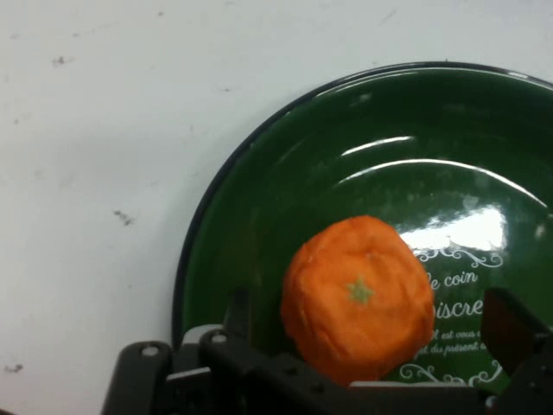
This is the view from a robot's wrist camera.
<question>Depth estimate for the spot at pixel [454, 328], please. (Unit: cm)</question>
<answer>About 23.0cm.</answer>
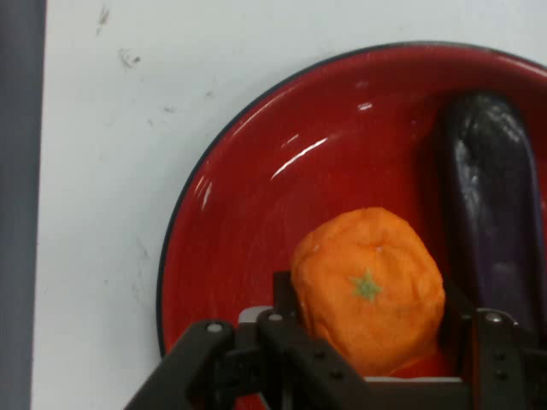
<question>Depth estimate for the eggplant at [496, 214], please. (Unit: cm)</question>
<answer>About 24.0cm.</answer>
